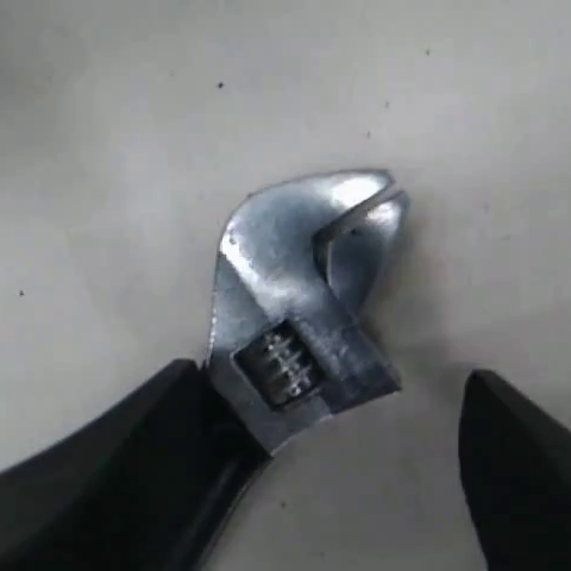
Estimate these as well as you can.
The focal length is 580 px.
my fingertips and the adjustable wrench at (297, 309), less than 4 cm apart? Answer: Yes.
